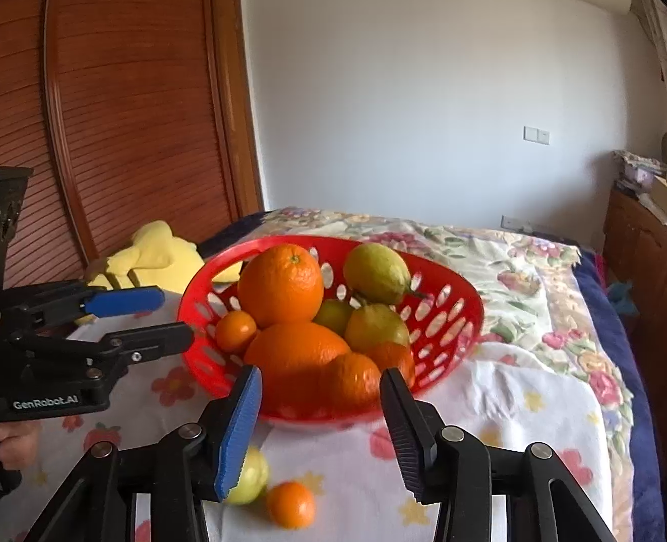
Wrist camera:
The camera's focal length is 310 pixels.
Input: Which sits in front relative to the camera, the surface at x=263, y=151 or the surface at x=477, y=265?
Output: surface at x=477, y=265
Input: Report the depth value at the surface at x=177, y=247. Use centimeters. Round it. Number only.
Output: 72
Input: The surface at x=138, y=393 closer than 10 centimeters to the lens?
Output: Nope
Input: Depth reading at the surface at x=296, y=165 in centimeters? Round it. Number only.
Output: 216
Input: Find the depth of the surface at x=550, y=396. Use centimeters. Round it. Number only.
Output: 23
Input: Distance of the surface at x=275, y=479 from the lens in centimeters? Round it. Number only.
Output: 19
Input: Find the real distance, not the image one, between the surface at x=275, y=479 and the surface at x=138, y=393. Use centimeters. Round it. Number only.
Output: 18
